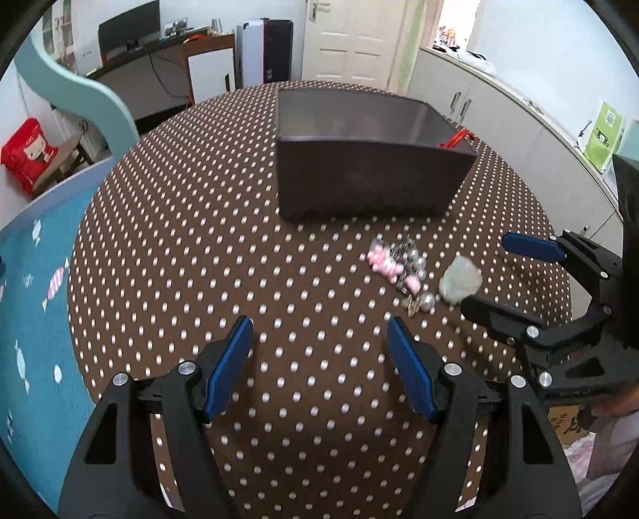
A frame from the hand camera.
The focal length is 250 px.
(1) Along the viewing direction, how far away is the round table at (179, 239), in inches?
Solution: 6.5 inches
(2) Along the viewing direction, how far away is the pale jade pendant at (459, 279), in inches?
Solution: 6.0 inches
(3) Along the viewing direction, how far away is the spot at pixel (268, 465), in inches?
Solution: 3.6 inches
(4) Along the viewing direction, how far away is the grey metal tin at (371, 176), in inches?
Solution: 6.0 inches
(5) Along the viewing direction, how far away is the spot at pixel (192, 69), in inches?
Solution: 37.5 inches
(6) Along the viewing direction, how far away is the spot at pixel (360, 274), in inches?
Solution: 6.3 inches
